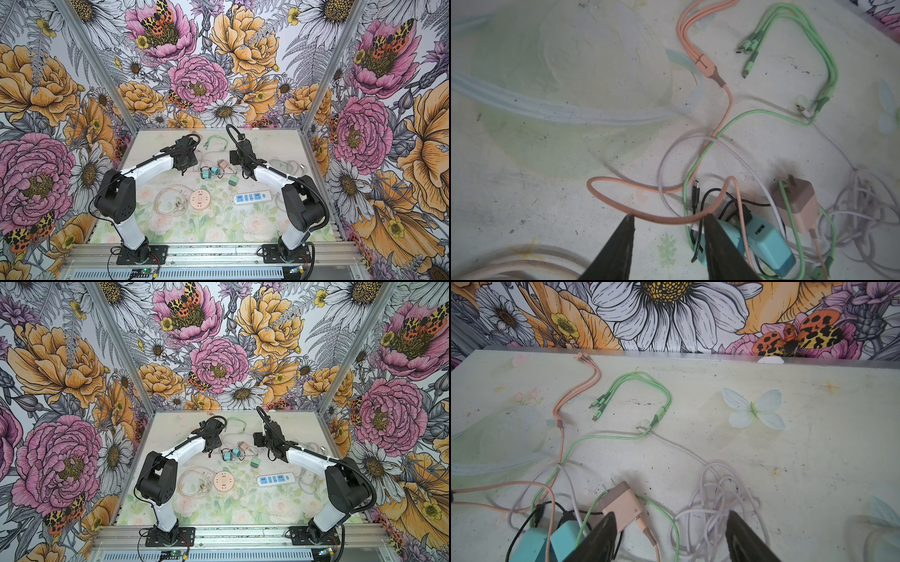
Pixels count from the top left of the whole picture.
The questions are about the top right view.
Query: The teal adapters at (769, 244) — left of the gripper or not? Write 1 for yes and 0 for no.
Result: 0
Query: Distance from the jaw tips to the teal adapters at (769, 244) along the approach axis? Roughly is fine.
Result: approx. 3cm
